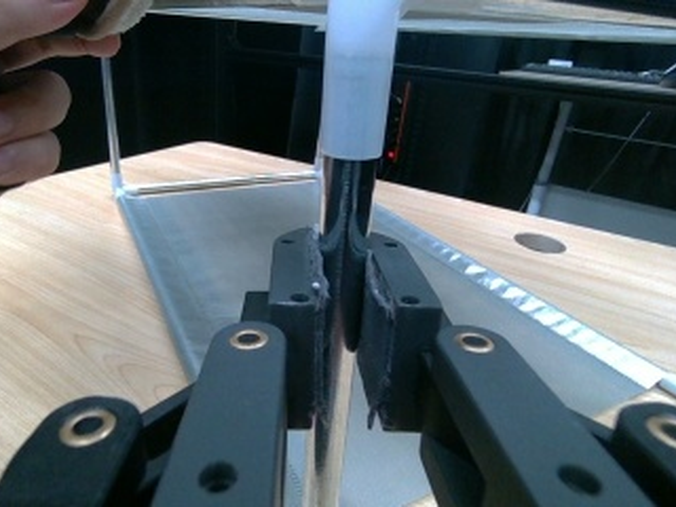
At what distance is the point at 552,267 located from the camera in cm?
44.7

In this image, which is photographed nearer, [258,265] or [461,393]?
[461,393]

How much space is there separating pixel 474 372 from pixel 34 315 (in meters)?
0.323

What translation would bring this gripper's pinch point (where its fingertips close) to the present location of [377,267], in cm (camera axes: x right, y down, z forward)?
(0.9, -0.4, -2.1)

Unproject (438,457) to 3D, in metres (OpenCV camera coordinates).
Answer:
(0.016, 0.032, 0.074)

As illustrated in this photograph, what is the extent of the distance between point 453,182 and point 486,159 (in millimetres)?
145

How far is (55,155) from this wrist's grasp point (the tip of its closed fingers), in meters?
0.140

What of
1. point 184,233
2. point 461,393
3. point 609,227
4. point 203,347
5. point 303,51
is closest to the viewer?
point 461,393

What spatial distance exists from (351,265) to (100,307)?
28.2 cm

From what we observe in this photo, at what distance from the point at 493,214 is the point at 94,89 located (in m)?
1.182

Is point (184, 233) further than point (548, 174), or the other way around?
point (548, 174)

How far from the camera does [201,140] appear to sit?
1.583 m

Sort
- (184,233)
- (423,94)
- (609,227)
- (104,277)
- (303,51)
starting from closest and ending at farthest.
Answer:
(104,277), (184,233), (303,51), (609,227), (423,94)

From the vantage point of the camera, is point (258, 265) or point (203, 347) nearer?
point (203, 347)

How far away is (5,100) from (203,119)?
1501 millimetres

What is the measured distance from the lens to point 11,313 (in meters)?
0.296

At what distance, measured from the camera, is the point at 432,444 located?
0.253 ft

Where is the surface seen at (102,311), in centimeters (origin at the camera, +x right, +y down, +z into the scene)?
(-16.6, 4.1, 30.9)

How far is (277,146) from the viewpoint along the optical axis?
1610 millimetres

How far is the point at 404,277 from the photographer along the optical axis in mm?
86

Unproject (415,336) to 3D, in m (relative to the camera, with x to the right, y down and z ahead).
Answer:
(0.013, 0.014, 0.079)

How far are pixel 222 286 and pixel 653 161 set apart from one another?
1764 mm

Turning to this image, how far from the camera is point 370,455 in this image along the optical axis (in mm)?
228

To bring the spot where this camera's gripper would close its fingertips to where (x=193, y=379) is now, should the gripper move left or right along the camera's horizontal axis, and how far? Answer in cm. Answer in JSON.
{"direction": "left", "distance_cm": 8.2}

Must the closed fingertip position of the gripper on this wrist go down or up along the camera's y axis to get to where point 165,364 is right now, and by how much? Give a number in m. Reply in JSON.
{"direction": "down", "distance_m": 0.060}

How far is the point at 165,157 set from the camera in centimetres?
66.7

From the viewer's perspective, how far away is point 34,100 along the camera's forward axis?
166 mm
